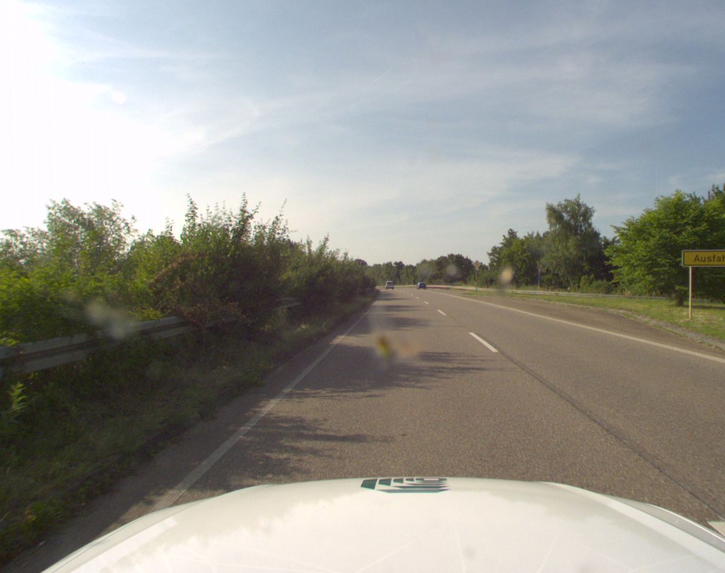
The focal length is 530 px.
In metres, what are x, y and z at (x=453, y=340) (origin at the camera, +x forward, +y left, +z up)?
(12.74, -2.24, -1.30)

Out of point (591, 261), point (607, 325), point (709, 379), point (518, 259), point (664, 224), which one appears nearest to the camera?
point (709, 379)

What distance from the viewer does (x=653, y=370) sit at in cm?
813

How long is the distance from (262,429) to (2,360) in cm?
236

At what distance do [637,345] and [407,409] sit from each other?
24.2 ft

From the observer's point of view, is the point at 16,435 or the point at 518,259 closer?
the point at 16,435

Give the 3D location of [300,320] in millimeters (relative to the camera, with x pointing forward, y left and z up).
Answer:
(16774, 1928, -1053)

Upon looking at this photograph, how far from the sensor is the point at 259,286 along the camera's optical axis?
10107mm

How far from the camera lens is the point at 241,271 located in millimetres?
10156

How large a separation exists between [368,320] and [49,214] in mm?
25506

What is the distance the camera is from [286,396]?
7061mm

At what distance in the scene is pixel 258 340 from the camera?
11541mm

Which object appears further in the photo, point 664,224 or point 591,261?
point 591,261

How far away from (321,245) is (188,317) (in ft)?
36.6

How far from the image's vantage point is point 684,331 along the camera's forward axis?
13103 millimetres

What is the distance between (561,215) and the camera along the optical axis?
56.0m

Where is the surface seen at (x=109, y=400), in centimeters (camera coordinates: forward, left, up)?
(614, 284, -126)

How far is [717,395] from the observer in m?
6.34

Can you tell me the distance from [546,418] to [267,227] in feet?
25.6

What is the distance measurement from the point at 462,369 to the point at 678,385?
322 cm

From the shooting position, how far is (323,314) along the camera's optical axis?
65.2 ft

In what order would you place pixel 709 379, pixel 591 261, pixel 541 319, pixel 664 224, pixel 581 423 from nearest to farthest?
1. pixel 581 423
2. pixel 709 379
3. pixel 541 319
4. pixel 664 224
5. pixel 591 261

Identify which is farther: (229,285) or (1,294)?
(229,285)
